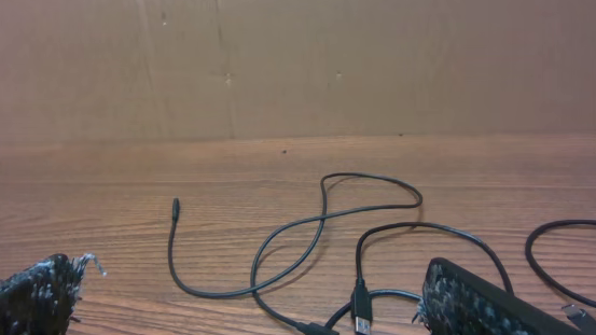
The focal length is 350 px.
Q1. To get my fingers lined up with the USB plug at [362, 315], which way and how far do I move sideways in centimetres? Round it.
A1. right: 9 centimetres

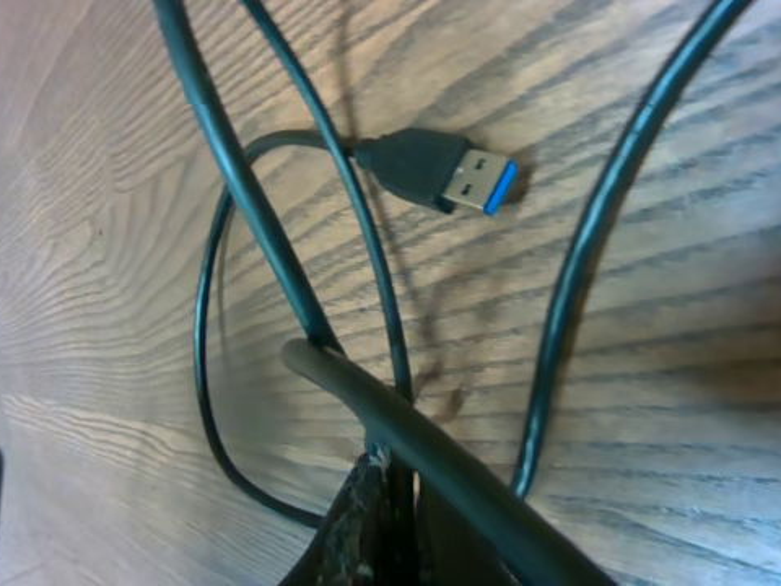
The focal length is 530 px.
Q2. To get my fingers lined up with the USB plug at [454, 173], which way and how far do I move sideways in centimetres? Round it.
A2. right: 1 centimetre

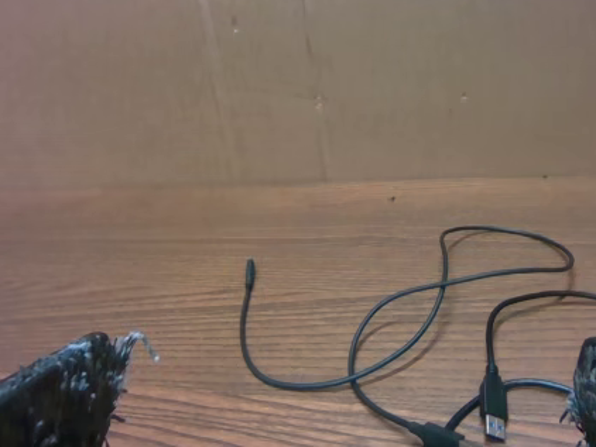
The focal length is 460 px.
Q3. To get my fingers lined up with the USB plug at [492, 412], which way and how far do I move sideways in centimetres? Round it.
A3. right: 8 centimetres

